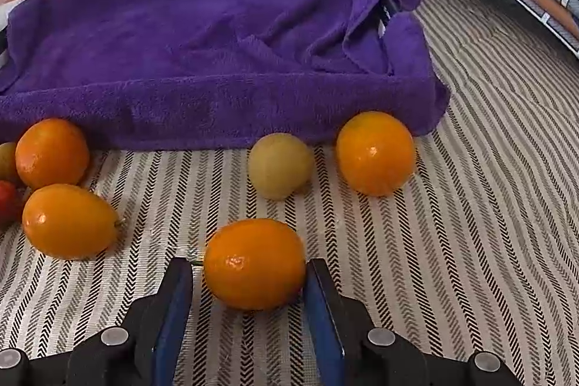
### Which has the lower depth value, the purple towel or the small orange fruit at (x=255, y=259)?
The small orange fruit

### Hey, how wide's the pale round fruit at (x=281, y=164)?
0.027 meters

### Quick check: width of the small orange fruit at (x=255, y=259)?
0.031 meters

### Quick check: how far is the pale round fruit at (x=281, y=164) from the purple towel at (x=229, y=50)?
0.113 meters

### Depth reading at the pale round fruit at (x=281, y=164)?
0.140 meters

